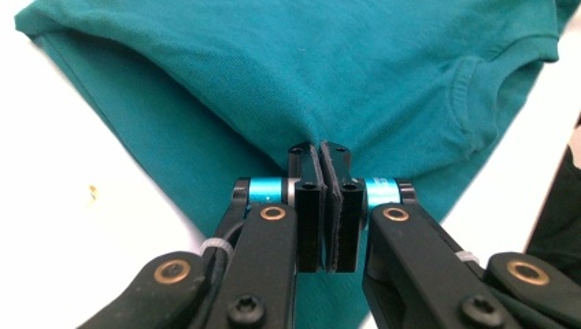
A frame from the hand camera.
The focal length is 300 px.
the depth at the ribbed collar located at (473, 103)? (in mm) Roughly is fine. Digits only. 168
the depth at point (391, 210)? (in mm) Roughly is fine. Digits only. 73
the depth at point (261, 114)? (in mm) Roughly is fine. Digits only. 110
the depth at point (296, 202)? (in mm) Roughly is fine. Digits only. 80
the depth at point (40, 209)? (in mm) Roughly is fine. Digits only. 113
